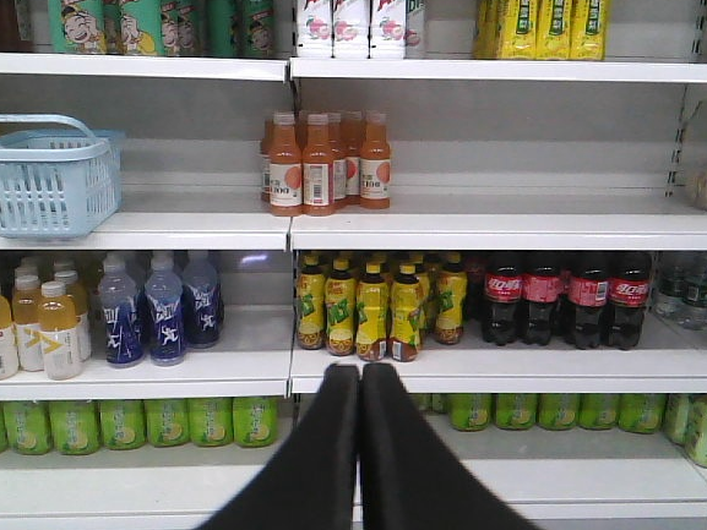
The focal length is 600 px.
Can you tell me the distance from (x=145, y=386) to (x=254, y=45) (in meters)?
0.701

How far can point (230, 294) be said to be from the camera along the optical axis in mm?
1490

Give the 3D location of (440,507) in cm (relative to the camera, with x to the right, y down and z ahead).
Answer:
(1.0, 2.8, 7.1)

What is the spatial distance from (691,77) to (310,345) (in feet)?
2.829

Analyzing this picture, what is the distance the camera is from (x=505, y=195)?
54.97 inches

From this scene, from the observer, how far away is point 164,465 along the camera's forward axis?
51.93 inches

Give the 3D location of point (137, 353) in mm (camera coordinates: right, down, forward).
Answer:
(-428, 175, 1217)

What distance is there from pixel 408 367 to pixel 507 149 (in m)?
0.559

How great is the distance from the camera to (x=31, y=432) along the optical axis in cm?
132.7

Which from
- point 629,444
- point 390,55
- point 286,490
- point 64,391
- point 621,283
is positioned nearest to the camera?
point 286,490

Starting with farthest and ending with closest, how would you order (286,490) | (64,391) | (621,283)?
(621,283) → (64,391) → (286,490)

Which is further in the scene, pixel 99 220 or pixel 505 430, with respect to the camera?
pixel 505 430

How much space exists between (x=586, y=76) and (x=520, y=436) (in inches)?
32.58

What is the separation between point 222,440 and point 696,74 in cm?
118.7

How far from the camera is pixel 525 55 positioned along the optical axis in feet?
3.538

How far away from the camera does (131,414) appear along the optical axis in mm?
1341

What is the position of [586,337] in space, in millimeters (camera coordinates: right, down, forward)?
(496, 155, 1299)

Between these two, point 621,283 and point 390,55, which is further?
point 621,283

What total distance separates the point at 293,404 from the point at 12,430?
1.985 feet

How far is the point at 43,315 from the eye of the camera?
111.7 centimetres

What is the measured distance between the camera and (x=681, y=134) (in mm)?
1383

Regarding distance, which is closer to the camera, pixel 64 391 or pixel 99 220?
pixel 99 220

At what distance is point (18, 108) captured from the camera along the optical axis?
1.325 metres
